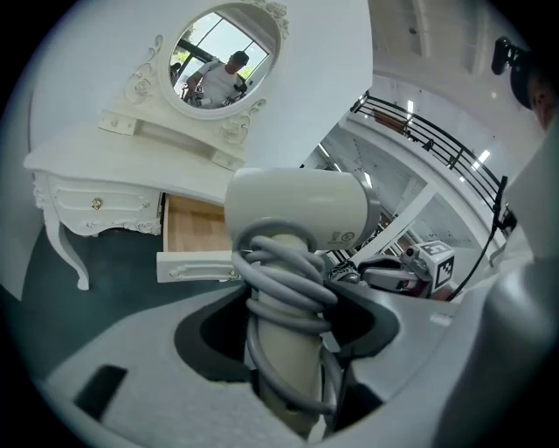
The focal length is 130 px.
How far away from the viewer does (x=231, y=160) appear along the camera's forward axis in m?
0.64

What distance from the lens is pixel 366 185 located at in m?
0.12

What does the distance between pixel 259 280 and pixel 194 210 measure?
1.782ft

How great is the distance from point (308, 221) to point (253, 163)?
2.974 ft

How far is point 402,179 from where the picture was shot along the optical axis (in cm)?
249.5

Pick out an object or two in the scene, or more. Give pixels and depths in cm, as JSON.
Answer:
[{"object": "hair dryer", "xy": [296, 211], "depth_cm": 10.8}]

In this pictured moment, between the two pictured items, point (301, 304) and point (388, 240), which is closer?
point (301, 304)

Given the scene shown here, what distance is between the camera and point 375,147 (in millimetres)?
2169

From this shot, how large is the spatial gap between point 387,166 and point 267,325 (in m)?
4.07

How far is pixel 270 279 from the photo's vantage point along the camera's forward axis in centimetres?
8.6

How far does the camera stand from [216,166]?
59.9 cm

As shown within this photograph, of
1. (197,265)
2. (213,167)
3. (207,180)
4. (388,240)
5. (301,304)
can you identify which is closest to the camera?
(301,304)

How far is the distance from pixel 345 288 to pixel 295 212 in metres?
0.07

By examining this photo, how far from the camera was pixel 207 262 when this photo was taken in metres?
0.30

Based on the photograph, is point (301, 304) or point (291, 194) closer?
point (301, 304)

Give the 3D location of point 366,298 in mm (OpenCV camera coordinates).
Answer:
(52, 47, 67)

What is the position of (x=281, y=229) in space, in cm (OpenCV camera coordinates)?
(0.0, 0.6, 10.7)

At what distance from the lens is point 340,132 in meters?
2.90
